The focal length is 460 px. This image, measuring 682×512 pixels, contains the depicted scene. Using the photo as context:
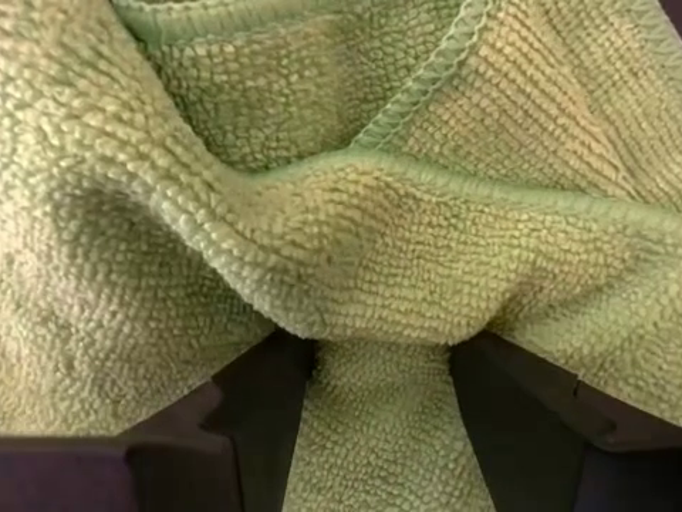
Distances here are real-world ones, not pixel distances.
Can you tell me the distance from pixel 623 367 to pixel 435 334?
4.3 centimetres

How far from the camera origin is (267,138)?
3.53 inches

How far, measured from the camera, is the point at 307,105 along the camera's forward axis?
8.9 cm

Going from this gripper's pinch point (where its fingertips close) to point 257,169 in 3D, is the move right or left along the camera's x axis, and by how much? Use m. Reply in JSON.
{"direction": "left", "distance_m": 0.025}

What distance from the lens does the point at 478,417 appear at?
3.54 inches

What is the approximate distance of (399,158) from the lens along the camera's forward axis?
3.47 inches

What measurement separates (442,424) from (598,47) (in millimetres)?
85

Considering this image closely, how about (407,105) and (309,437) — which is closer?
(407,105)

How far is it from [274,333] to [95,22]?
65 millimetres

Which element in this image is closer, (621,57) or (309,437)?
(621,57)

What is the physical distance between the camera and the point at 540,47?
8.4cm

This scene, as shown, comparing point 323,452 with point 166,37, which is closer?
point 166,37

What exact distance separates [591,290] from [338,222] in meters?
0.055

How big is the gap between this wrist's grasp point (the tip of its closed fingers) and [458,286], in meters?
0.027

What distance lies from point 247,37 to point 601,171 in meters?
0.072

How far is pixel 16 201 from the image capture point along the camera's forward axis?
0.259 feet

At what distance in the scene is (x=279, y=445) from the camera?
0.266 ft

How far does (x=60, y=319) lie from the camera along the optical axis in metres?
0.090

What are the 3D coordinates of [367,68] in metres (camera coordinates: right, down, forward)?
(0.005, -0.036, 0.089)

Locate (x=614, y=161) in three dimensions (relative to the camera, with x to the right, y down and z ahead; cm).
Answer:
(5.4, -1.9, 9.1)

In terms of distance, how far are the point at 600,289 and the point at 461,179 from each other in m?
0.037

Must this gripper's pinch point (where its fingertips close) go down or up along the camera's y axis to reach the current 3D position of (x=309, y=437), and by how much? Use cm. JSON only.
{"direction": "down", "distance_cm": 2.2}

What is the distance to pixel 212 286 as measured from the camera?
94 millimetres

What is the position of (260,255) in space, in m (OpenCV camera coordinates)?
(-0.014, 0.000, 0.081)

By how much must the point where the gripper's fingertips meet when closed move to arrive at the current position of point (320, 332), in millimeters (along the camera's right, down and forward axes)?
(-13, -6, -22)
